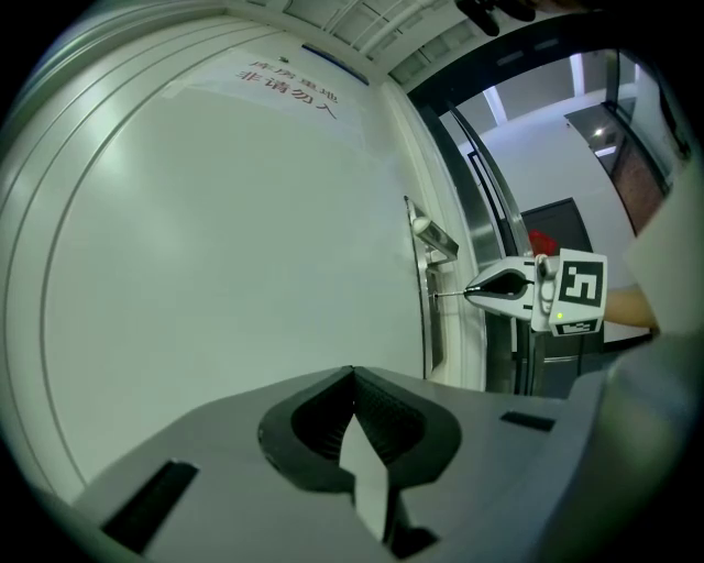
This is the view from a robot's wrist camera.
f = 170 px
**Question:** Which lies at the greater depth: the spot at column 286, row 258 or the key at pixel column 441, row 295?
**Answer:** The key at pixel column 441, row 295.

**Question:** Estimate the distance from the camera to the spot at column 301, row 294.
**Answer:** 14.4cm.

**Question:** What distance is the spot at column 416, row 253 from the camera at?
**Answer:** 28.2cm.

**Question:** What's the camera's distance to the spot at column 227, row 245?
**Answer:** 11.1cm.

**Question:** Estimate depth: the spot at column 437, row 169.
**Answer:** 39.5cm.

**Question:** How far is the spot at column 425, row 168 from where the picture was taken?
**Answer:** 38.5cm.

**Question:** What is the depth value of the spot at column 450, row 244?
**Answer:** 21.8cm.

